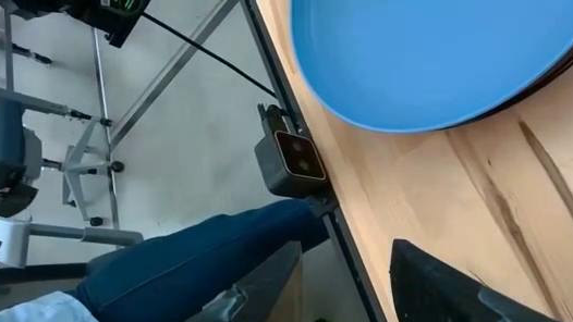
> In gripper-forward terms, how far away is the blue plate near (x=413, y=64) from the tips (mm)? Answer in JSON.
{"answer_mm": 142}
